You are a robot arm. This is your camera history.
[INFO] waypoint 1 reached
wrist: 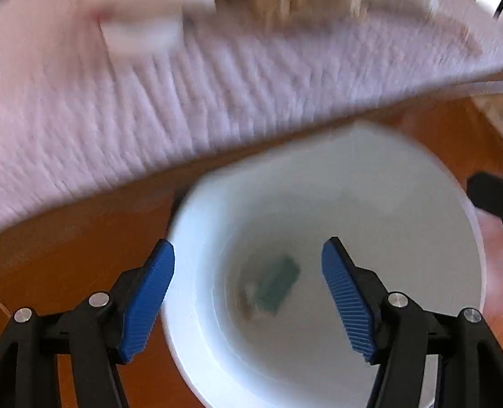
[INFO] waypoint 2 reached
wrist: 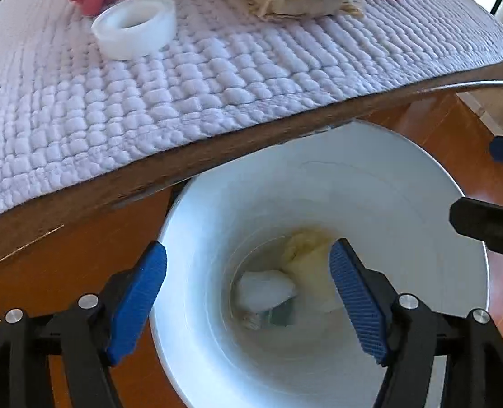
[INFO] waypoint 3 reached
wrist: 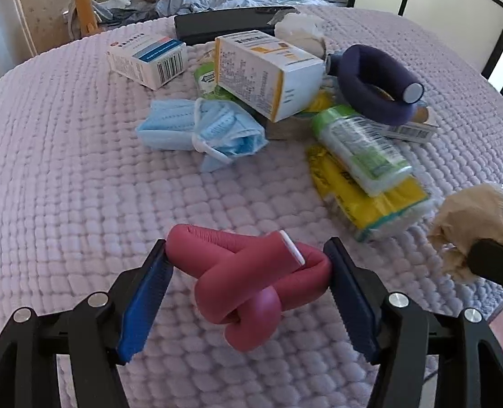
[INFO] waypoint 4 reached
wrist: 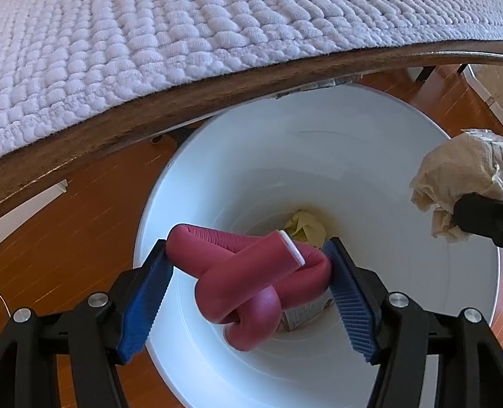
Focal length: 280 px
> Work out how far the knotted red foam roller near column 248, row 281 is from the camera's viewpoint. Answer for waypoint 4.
0.080m
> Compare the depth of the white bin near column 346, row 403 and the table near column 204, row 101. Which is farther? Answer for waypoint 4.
The white bin
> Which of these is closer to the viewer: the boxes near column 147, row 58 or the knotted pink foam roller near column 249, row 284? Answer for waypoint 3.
The knotted pink foam roller
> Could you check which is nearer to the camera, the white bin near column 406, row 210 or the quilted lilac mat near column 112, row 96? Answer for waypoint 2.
The quilted lilac mat
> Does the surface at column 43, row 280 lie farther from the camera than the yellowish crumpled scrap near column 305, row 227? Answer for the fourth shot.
Yes
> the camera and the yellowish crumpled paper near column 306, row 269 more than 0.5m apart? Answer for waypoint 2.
No
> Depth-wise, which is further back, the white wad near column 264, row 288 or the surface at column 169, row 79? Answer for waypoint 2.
The white wad near column 264, row 288
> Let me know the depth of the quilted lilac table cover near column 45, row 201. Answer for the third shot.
0.148m
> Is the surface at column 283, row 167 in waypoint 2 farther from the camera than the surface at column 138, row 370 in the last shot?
No
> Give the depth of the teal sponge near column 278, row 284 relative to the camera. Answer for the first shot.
0.378m
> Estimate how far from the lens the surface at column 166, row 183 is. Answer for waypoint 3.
0.160m
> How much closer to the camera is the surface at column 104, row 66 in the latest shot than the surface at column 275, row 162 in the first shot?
0.154m
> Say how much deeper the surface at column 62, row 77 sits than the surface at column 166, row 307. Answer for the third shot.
0.095m
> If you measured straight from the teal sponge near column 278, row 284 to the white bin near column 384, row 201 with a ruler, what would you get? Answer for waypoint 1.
0.187m
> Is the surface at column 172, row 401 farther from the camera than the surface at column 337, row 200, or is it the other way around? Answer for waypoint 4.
The surface at column 172, row 401
